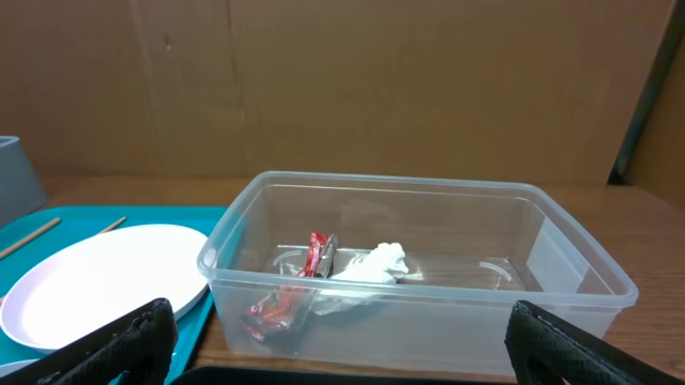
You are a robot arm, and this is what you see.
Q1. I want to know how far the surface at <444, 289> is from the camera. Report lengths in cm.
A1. about 24.5 cm

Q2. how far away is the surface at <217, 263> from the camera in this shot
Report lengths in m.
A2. about 0.274 m

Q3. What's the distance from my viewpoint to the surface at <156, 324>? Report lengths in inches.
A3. about 3.4 in

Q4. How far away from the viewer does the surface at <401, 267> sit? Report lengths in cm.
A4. about 36.9 cm

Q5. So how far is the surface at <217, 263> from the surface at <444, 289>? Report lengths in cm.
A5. about 17.3 cm

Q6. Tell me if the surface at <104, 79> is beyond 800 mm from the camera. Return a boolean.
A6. false

